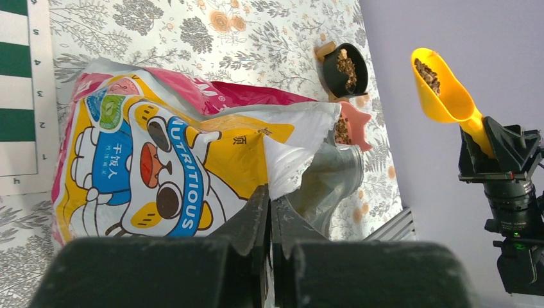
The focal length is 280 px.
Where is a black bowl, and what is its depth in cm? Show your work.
Position in the image: (335, 77)
Endpoints: (339, 45), (350, 97)
Size in pixels = √((350 - 339)² + (97 - 45)²) = 53 px
Actual size ≈ 12.1 cm
Distance from the camera = focal length × actual size / size in pixels = 280 × 12.1 / 53 = 63.9 cm
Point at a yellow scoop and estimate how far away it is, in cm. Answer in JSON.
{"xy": [450, 108], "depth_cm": 36.1}
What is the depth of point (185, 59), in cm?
44.2
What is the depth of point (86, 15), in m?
0.359
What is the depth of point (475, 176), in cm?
40.1
